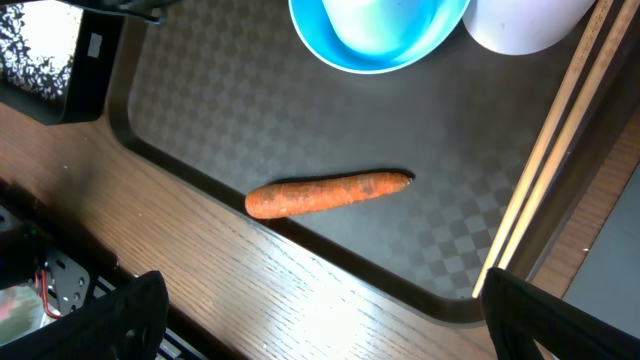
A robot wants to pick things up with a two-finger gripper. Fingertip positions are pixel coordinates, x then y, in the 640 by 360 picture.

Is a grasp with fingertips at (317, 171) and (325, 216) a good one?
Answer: Yes

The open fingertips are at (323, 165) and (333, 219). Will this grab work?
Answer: Yes

